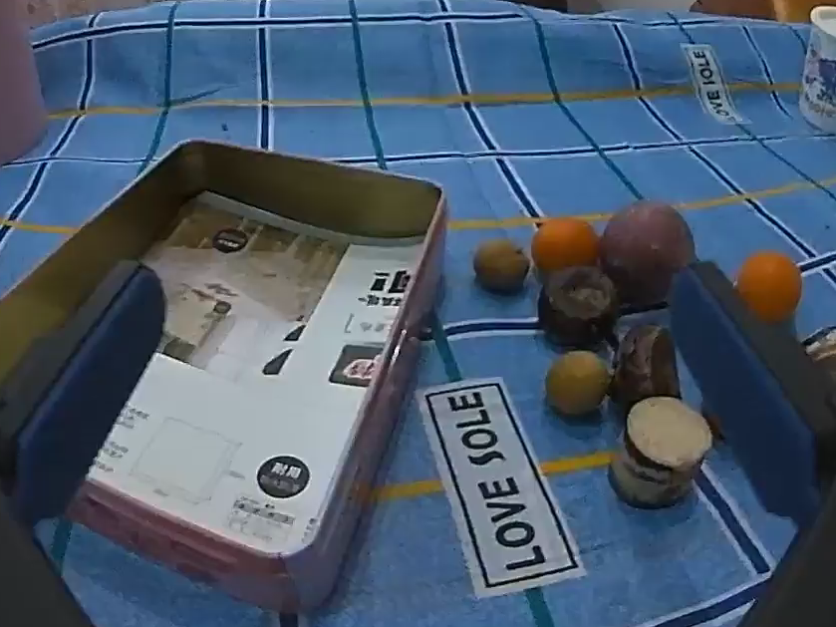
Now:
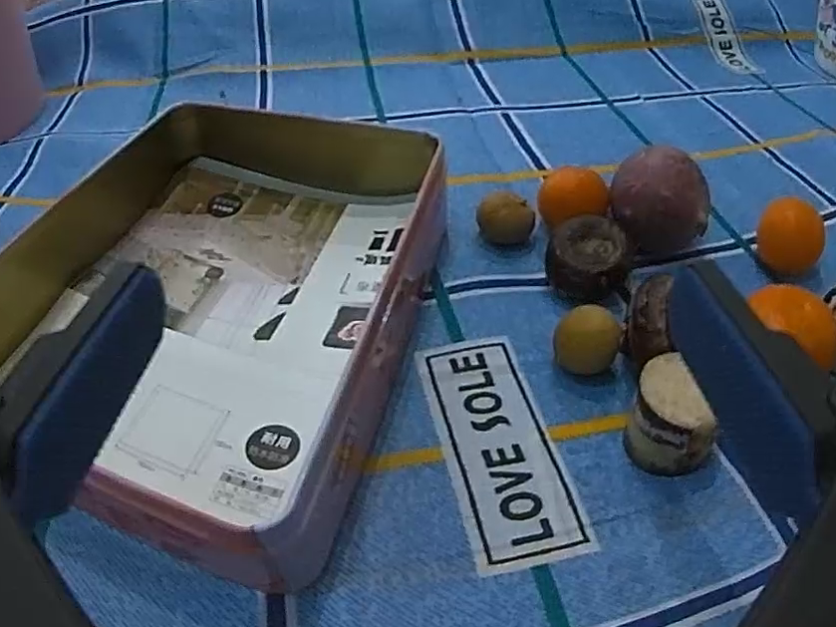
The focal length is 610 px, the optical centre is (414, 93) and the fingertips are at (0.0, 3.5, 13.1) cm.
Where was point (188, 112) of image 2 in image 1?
[196, 148]
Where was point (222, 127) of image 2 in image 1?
[228, 163]
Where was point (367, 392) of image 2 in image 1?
[376, 426]
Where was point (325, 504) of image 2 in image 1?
[338, 532]
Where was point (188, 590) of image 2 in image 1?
[204, 610]
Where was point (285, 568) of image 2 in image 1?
[301, 591]
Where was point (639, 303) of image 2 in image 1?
[626, 350]
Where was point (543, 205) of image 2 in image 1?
[537, 253]
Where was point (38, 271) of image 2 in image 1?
[50, 299]
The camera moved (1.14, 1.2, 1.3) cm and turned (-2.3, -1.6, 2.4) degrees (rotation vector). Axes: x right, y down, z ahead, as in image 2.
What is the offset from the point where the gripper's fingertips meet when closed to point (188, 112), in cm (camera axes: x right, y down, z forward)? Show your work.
Match in image 1: (196, 148)
Lens distortion: small
With the camera's turn undone = (196, 148) rotated by (2.3, 1.6, -2.4) degrees = (218, 132)
Parallax in x = 218 - 188 = 30 px
Pixels from centre = 218 - 414 = -196 px
Depth = (focal length * move right - pixels from centre * move ahead) / parallax = (610 * 1.14 - (-196) * 1.3) / 30 = (695.4 - (-254.8)) / 30 = 950.2 / 30 = 31.7 cm
Right of the camera ~ -12.3 cm
Down from the camera ~ 1.0 cm
From the fingertips = (right, down, depth) - fingertips = (-12.3, 1.0, 31.7) - (0.0, 3.5, 13.1) = (-12.3, -2.5, 18.6) cm
Between the fingers? no
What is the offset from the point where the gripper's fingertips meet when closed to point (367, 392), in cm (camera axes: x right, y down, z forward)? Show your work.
Match in image 1: (376, 426)
Lens distortion: significant, but it mostly cancels in the depth
With the camera's turn undone = (376, 426) rotated by (2.3, 1.6, -2.4) degrees = (407, 395)
Parallax in x = 407 - 367 = 40 px
Pixels from centre = 407 - 414 = -7 px
Depth = (focal length * move right - pixels from centre * move ahead) / parallax = (610 * 1.14 - (-7) * 1.3) / 40 = (695.4 - (-9.1)) / 40 = 704.5 / 40 = 17.6 cm
Right of the camera ~ -1.5 cm
Down from the camera ~ 9.4 cm
From the fingertips = (right, down, depth) - fingertips = (-1.5, 9.4, 17.6) - (0.0, 3.5, 13.1) = (-1.5, 5.9, 4.5) cm
Between the fingers? no
